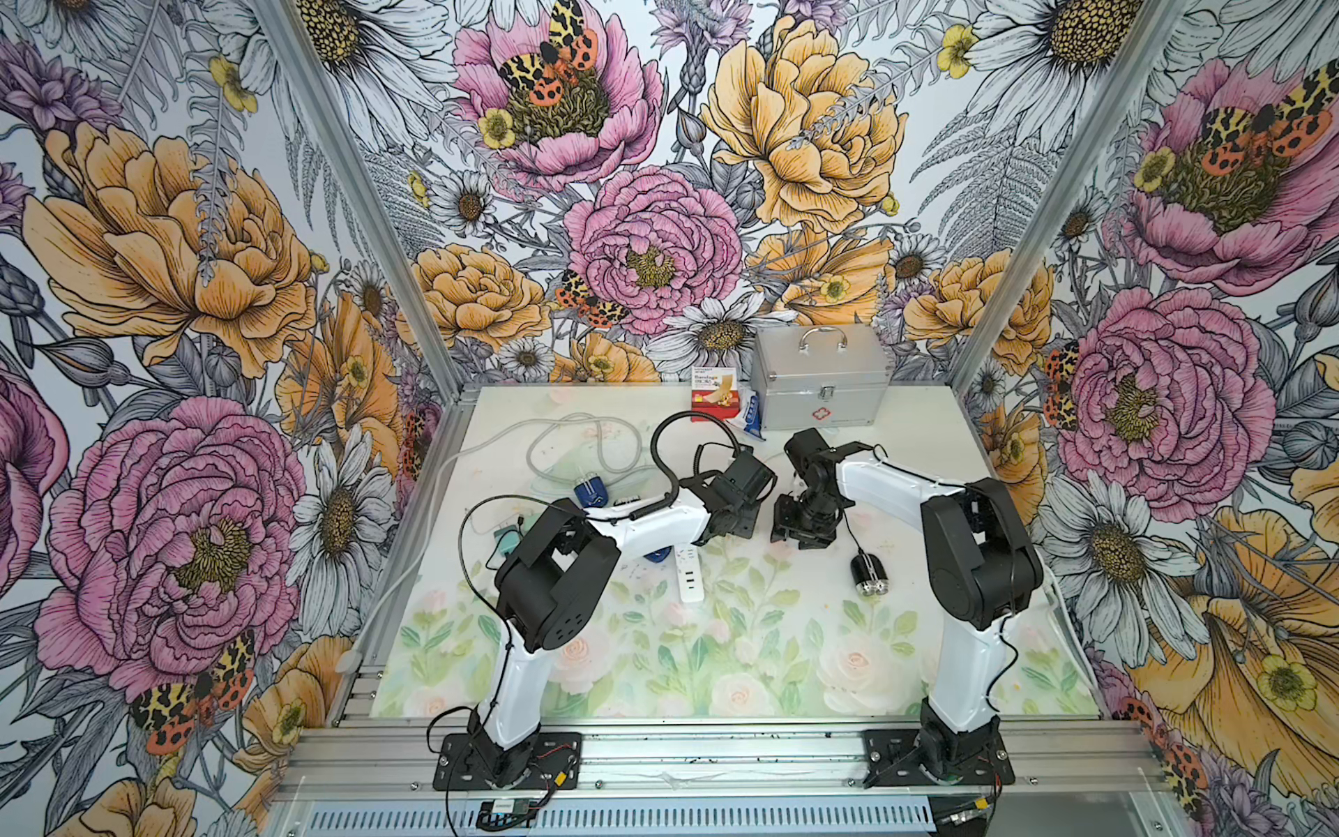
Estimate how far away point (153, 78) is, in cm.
56.5
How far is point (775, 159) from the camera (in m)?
0.89
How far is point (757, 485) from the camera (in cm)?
76.9
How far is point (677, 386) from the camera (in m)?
1.29
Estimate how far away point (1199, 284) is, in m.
0.69
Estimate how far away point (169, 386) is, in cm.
58.1
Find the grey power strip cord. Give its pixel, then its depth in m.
(501, 437), 1.143 m
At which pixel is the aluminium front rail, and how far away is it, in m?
(611, 758), 0.770 m
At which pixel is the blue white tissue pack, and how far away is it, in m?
(748, 420), 1.121 m
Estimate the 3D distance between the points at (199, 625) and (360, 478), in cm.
34.5
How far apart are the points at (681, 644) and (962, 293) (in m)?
0.89
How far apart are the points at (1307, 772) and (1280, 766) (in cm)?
2.6
